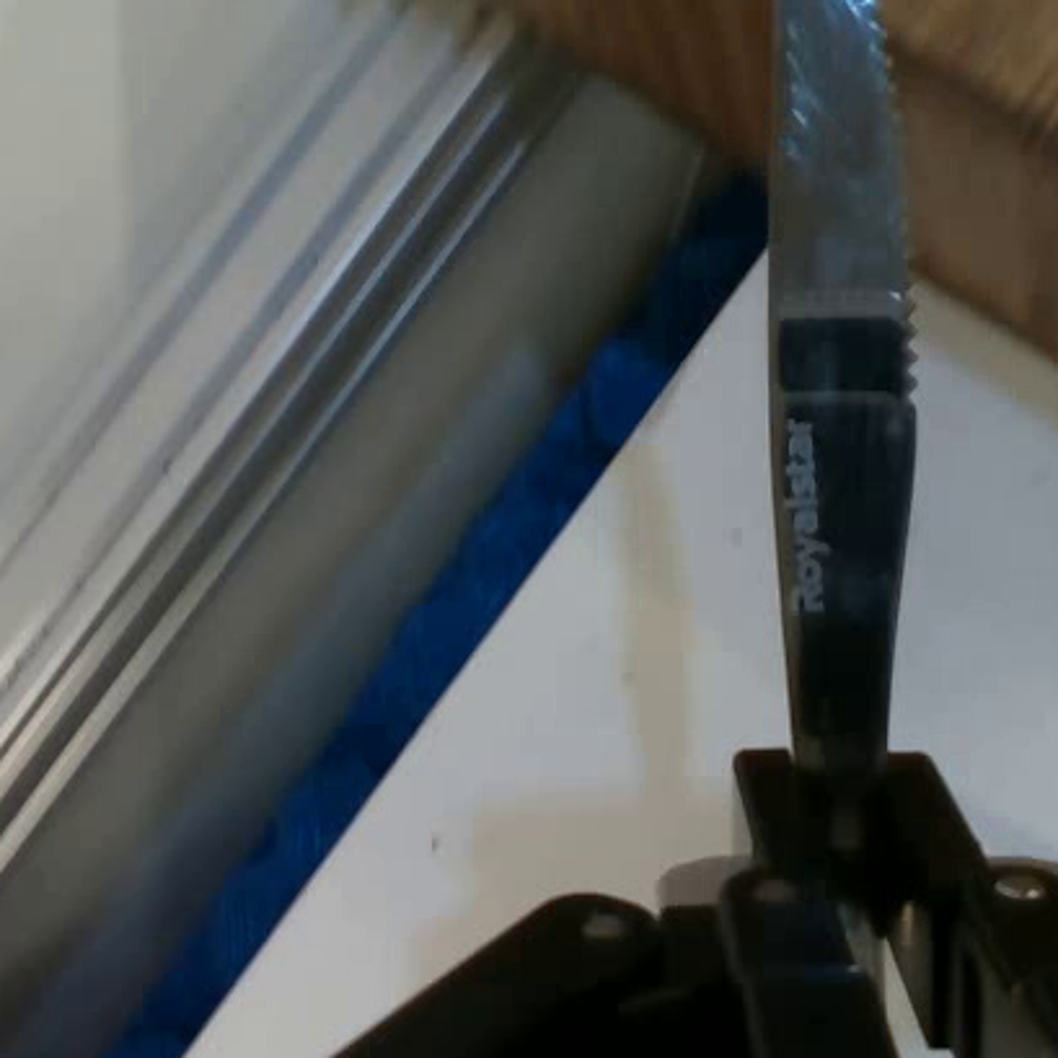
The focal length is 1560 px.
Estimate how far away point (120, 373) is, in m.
0.569
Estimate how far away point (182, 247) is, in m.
0.580
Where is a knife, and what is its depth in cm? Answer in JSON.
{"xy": [842, 309], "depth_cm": 14.7}
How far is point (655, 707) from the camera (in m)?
0.471
